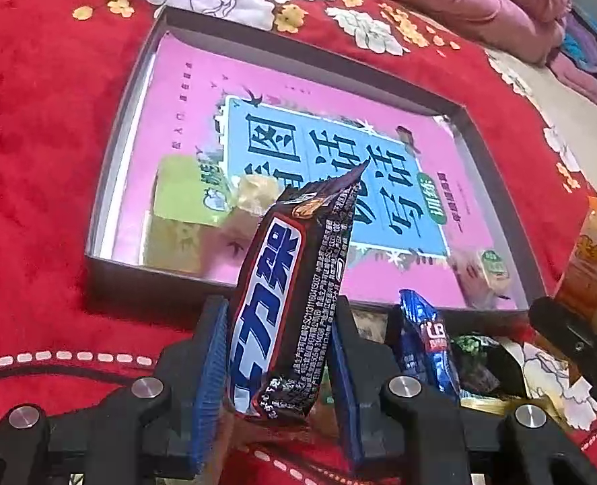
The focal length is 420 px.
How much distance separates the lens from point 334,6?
44.3cm

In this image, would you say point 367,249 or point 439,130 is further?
point 439,130

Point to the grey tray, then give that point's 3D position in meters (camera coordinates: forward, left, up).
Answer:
(118, 172), at (0.208, 0.098, 0.037)

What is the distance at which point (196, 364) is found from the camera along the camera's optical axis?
0.294 feet

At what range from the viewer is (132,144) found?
0.23 m

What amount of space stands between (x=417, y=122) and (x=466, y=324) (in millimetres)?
213

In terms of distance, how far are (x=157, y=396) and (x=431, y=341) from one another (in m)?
0.15

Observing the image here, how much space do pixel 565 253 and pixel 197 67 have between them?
40.1cm

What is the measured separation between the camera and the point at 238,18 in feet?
1.14

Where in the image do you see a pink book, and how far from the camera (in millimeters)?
(195,91), 272 millimeters

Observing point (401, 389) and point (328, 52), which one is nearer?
point (401, 389)

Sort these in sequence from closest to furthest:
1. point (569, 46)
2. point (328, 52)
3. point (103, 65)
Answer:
1. point (103, 65)
2. point (328, 52)
3. point (569, 46)

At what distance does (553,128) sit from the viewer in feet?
1.77

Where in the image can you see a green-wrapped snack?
(182, 206)

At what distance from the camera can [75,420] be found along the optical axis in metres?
0.07

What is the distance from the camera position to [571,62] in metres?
1.15

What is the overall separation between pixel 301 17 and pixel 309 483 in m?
0.39

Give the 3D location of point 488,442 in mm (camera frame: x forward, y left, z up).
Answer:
(70, -38, -41)

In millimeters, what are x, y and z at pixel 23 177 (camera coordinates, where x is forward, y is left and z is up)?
(182, 145, 31)

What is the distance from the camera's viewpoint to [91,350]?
157 mm
